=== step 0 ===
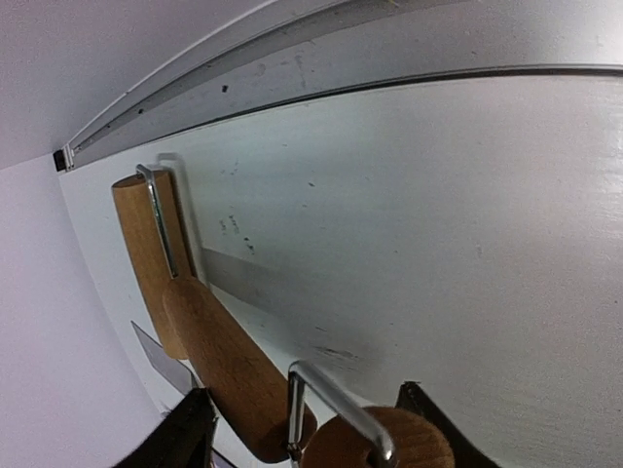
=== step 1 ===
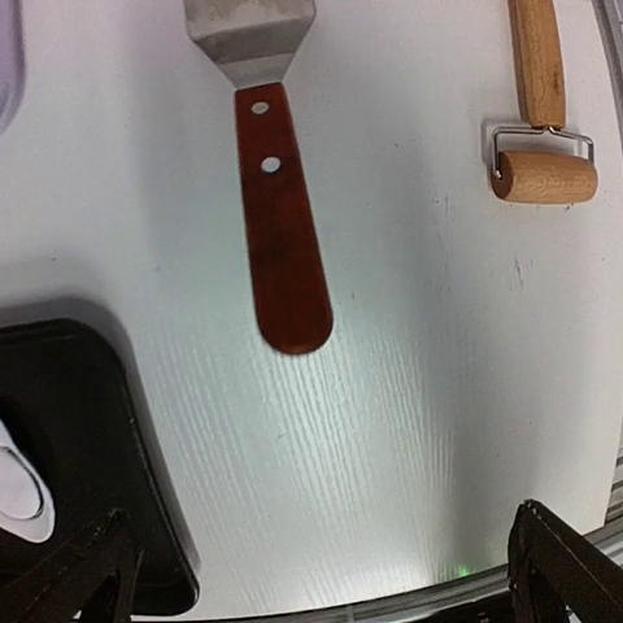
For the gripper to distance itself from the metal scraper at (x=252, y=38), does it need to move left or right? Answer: Right.
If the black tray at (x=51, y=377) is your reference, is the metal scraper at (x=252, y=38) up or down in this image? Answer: Up.
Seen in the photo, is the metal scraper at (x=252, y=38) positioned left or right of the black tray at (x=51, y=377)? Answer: Right.
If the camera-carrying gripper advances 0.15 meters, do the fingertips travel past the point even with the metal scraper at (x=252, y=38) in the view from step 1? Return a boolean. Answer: False
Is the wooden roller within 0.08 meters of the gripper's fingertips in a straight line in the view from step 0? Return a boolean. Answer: True
